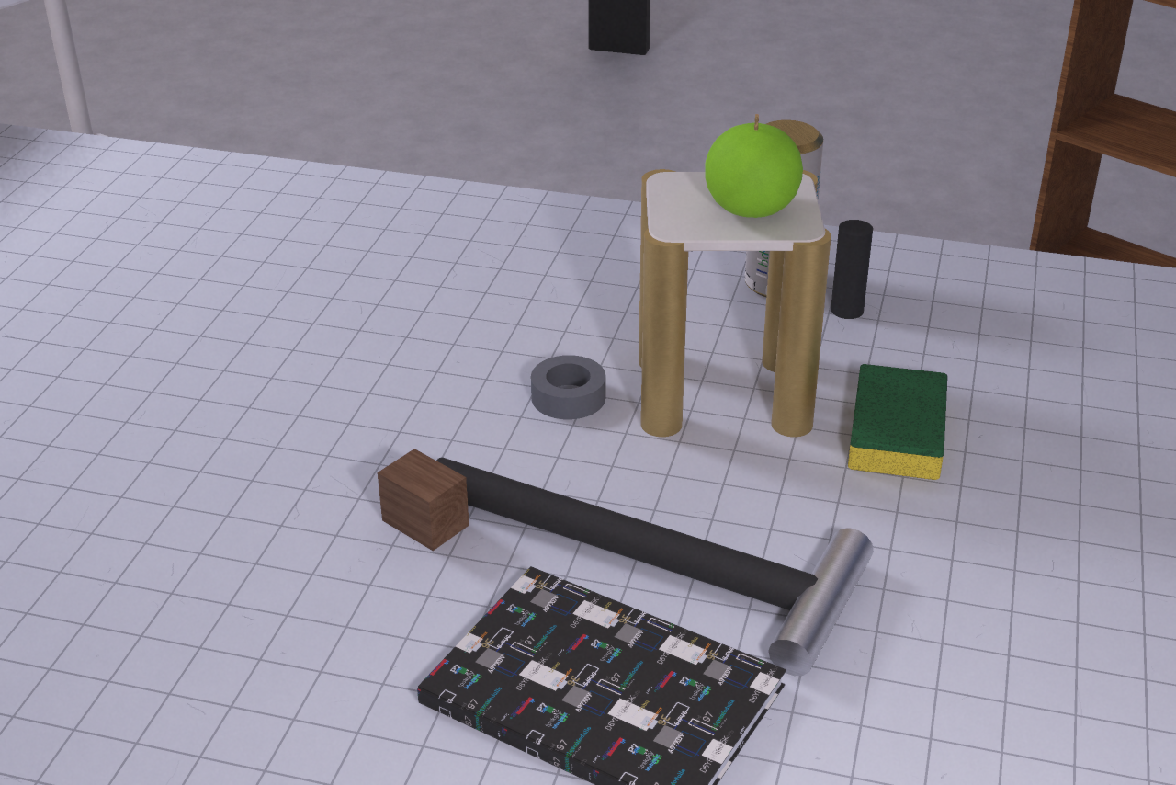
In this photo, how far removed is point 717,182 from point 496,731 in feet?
1.243

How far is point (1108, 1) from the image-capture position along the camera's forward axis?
2.191m

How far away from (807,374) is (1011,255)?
0.324 m

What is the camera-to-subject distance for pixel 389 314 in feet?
4.031

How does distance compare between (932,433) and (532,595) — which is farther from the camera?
(932,433)

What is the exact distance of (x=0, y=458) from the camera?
3.544 ft

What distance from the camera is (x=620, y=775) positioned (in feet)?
2.725

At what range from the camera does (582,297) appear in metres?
1.248

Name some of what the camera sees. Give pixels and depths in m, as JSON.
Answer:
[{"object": "book", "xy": [602, 687], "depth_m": 0.883}, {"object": "sponge", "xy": [898, 422], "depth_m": 1.065}]

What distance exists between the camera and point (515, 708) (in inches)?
34.26

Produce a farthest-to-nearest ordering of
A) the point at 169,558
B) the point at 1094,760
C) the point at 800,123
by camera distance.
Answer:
the point at 800,123 > the point at 169,558 > the point at 1094,760

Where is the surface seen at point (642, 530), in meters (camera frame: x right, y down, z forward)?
(0.034, 0.086, 0.975)

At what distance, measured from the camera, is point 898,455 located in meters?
1.048

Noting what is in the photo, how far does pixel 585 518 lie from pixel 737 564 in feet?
0.336

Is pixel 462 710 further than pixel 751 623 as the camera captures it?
No

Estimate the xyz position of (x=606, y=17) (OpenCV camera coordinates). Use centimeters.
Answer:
(4.3, -86.2, 359.3)

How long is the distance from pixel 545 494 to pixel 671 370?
13.1cm

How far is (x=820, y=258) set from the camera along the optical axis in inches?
39.94
